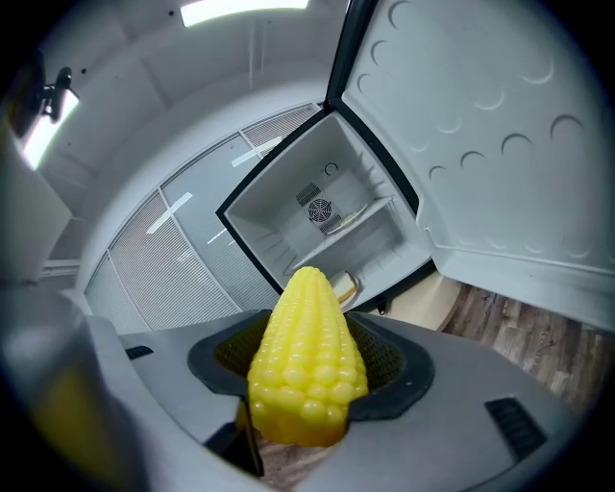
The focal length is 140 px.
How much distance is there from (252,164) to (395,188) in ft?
5.060

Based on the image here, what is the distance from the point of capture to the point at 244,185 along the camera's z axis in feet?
1.067

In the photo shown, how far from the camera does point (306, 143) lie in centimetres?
30.5

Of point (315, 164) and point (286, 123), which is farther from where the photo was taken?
point (286, 123)

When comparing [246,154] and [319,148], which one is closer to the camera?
[319,148]

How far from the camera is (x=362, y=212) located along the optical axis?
1.253ft

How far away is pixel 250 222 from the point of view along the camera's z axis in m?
0.428

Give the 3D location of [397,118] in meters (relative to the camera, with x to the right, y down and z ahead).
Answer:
(0.129, -0.181, 0.153)

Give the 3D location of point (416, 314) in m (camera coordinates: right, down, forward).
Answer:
(0.236, 0.158, 0.256)

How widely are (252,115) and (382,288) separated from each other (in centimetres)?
219.5

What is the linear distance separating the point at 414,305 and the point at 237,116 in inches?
91.31

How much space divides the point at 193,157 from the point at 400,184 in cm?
192.6

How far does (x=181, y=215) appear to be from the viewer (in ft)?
3.914

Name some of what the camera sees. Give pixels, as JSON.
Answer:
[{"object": "corn", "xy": [308, 358]}]

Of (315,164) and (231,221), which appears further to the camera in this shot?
(315,164)

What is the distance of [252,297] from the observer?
131.6 centimetres

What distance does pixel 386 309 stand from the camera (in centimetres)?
33.0

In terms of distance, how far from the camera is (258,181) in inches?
12.76
